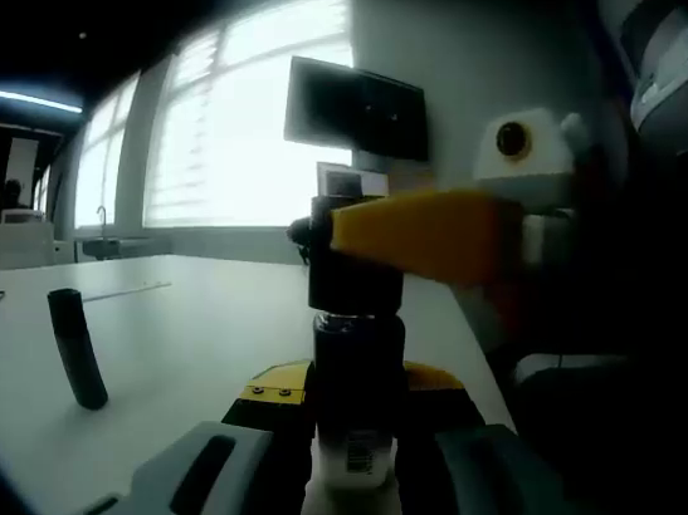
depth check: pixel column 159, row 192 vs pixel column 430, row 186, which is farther pixel column 159, row 192
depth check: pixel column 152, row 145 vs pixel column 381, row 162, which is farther pixel column 152, row 145
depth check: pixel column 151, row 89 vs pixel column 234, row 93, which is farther pixel column 151, row 89
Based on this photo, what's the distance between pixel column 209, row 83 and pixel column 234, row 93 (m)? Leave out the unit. 0.30
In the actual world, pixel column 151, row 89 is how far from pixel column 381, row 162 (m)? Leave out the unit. 2.13
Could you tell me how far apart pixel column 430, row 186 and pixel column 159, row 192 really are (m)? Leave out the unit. 1.69
